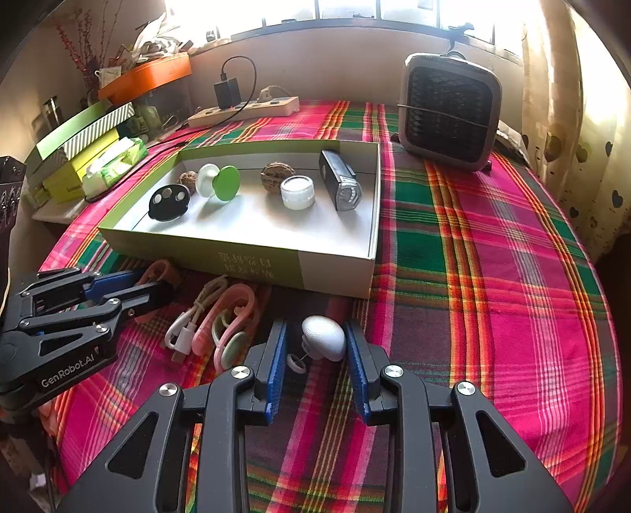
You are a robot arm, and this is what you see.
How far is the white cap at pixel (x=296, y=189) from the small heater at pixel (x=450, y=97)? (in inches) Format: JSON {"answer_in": 7.5}
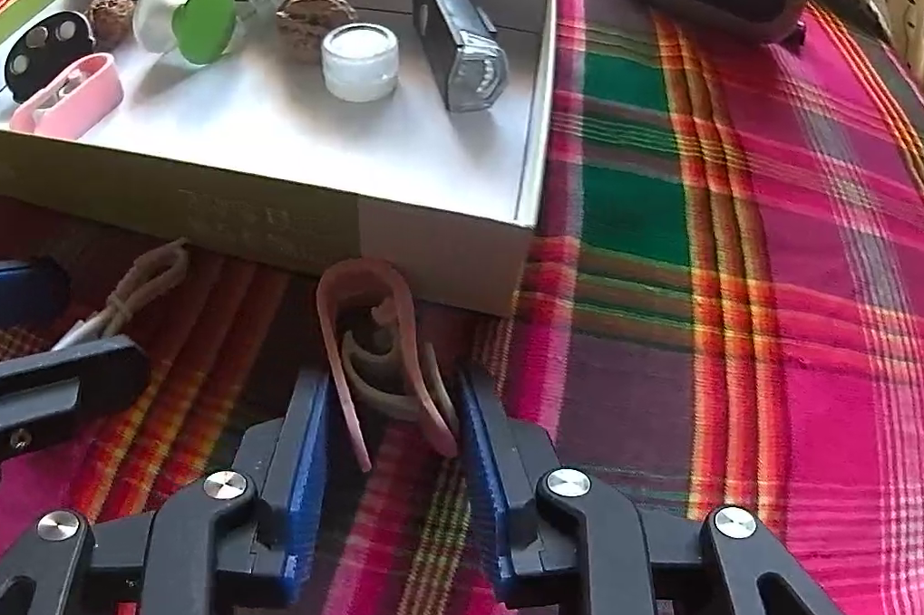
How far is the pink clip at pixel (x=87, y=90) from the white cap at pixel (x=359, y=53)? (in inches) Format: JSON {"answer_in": 4.0}
